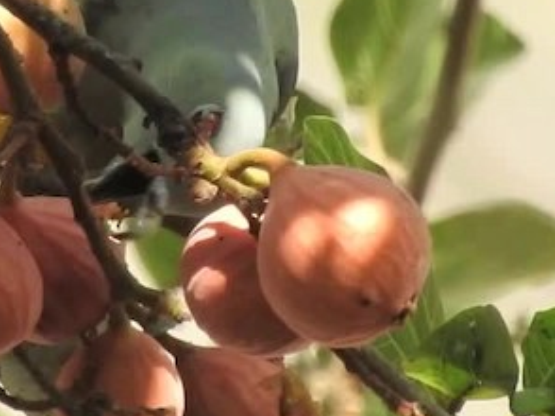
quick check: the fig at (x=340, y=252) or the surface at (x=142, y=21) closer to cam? The fig at (x=340, y=252)
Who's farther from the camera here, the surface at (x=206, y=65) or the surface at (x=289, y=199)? The surface at (x=206, y=65)
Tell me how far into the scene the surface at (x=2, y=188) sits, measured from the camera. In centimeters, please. 44.9 cm
